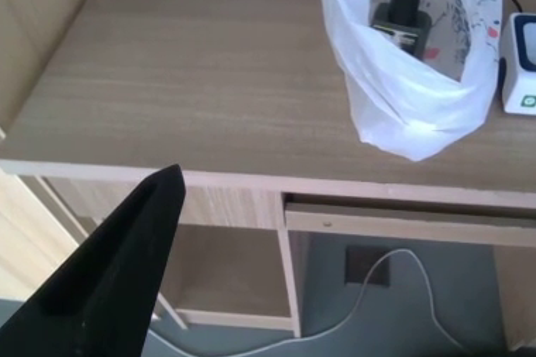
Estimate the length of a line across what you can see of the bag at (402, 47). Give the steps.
Physical size: about 14.9 cm
Edges: (333, 47), (498, 47)
Size in the image = 498 - 333 = 165 px
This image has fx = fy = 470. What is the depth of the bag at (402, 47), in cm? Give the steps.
Distance = focal length * physical size / size in the image = 470 * 14.9 / 165 = 42.4 cm
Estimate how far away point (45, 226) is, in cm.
69.4
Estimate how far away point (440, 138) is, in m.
0.434
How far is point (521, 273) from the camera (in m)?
0.981
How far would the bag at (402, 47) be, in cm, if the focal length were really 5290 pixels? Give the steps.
Distance = focal length * physical size / size in the image = 5290 * 14.9 / 165 = 477.7 cm
